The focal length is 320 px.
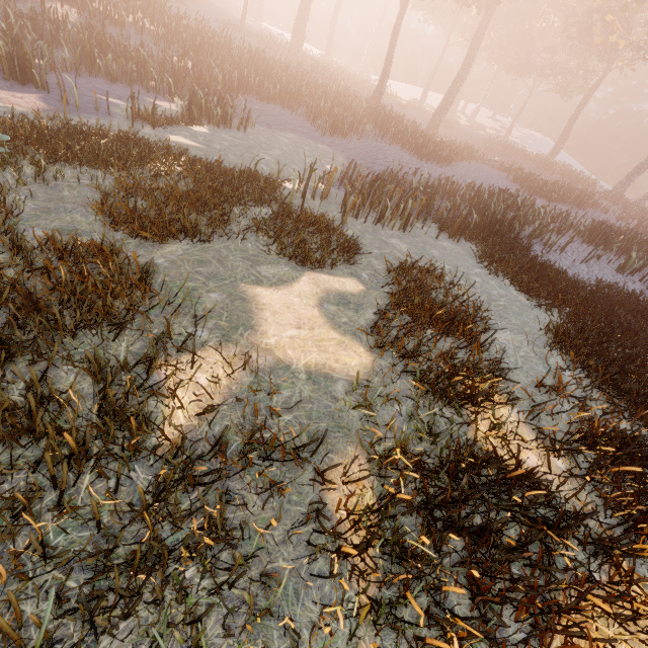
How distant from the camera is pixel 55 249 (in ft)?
16.0

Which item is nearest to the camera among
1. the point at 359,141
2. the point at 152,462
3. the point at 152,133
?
the point at 152,462

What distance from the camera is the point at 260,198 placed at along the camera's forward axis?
856cm

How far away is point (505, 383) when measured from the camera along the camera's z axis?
5.65 metres

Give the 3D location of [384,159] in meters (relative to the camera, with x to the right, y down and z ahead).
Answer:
(3.82, -10.44, 20.56)

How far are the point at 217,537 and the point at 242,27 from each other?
45.1 metres

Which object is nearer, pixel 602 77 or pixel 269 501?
pixel 269 501

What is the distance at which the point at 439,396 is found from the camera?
15.7 ft

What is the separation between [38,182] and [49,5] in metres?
18.5

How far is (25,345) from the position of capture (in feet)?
12.2

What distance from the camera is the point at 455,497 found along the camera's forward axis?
12.2ft

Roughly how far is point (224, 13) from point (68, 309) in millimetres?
48271

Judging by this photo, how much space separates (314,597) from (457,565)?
147cm

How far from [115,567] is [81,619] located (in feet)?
1.56

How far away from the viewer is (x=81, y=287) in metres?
4.24

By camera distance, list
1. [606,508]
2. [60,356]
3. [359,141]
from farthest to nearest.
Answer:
[359,141]
[606,508]
[60,356]

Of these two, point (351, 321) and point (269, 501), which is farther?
point (351, 321)

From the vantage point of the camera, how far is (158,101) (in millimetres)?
14203

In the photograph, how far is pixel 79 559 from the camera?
2.34 metres

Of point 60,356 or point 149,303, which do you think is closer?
point 60,356

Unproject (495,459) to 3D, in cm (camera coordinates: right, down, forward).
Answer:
(220, 174, 416)

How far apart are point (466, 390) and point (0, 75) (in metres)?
16.9

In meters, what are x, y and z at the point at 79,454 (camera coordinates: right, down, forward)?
(-2.21, 1.18, 2.93)
